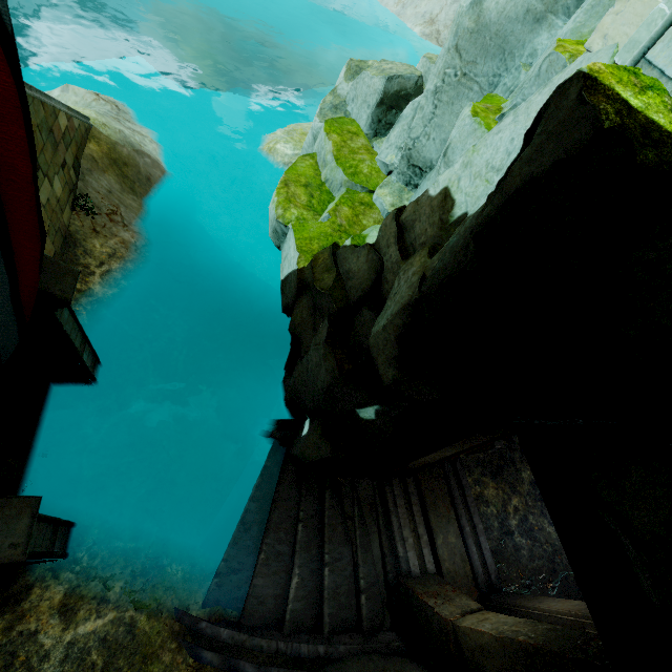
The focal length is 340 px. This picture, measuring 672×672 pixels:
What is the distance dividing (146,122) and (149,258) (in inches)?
276

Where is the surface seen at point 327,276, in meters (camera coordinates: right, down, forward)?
(-0.19, -1.26, 7.14)

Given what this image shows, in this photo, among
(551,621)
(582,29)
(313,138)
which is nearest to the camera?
(551,621)

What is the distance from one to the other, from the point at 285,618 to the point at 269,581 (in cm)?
67

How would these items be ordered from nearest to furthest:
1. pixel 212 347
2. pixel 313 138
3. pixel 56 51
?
pixel 212 347, pixel 313 138, pixel 56 51

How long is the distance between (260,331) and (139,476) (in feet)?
15.7

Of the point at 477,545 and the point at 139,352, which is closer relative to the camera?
the point at 477,545

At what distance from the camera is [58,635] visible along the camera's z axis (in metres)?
5.31

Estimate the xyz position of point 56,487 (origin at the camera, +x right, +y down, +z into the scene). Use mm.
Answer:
(-5576, 3023, 6695)

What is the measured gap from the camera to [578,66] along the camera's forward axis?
335 centimetres

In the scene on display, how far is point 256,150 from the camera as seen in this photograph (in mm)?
14242

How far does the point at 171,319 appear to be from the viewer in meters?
9.36

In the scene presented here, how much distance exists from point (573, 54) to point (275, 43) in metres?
35.9

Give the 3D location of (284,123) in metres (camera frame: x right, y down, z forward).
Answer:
(-2.53, -10.35, 16.36)

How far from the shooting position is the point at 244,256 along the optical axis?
1158 cm

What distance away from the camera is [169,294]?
31.9 ft

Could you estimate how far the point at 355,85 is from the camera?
36.1ft

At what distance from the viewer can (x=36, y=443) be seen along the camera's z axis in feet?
22.3

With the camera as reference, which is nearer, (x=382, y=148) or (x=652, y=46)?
(x=652, y=46)

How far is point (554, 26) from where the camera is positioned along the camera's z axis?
6277mm

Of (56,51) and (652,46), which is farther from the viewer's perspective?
(56,51)

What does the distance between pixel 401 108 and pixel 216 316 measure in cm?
865

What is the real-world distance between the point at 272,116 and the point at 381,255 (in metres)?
14.7
